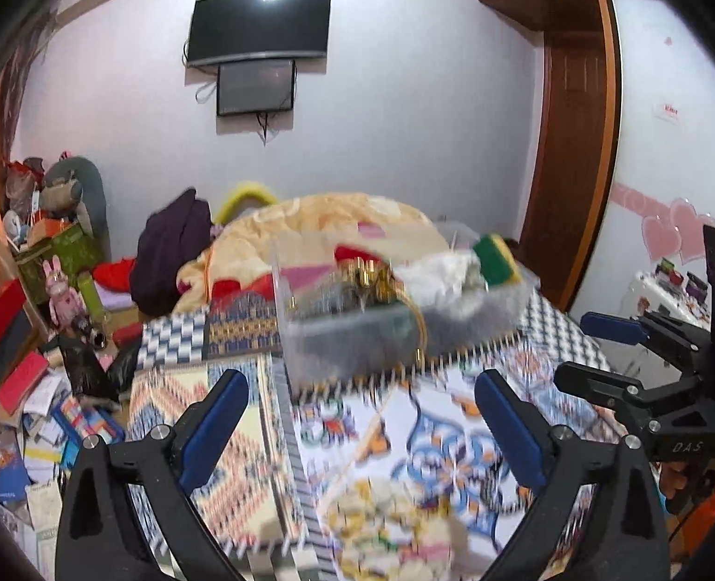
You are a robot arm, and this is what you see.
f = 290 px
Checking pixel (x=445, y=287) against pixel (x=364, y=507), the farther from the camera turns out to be pixel (x=445, y=287).
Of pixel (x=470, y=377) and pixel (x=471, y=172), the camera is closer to pixel (x=470, y=377).
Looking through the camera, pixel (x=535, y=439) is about 6.0 cm away.
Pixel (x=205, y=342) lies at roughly 26.9 cm from the camera.
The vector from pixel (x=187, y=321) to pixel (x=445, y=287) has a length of 28.7 cm.
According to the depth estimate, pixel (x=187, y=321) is 29.2 cm from the camera.
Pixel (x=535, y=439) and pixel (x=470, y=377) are 19.8 cm apart.
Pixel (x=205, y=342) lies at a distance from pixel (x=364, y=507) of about 22.5 cm.
